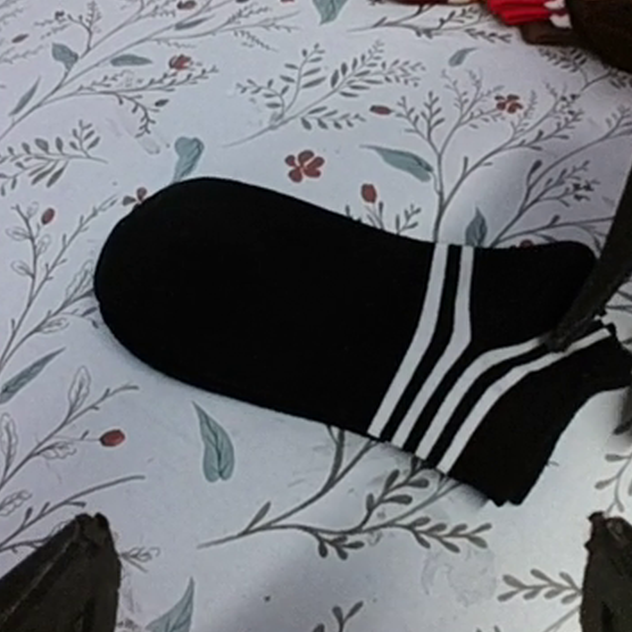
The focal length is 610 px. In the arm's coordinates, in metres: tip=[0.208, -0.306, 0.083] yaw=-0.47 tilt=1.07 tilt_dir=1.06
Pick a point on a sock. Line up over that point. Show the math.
Sock: pixel (274, 302)
Going straight down, the gripper lands at: (330, 588)
Offset right in the image ≈ -0.020 m
Offset up in the image ≈ 0.091 m
Image right, in the arm's axes = (cos(yaw), sin(yaw)) = (cos(-0.47), sin(-0.47)) = (0.892, -0.453)
Image up, in the arm's axes = (-sin(yaw), cos(yaw)) = (0.453, 0.892)
Move = offset right × image right + offset up × image up = -0.020 × (0.892, -0.453) + 0.091 × (0.453, 0.892) = (0.023, 0.090) m
Goal = tip + move = (0.208, -0.306) + (0.023, 0.090) = (0.231, -0.216) m
Length of the move = √(0.023² + 0.090²) = 0.093 m
Lined up before moving (within 0.02 m)? 0.093 ≥ 0.02, so no
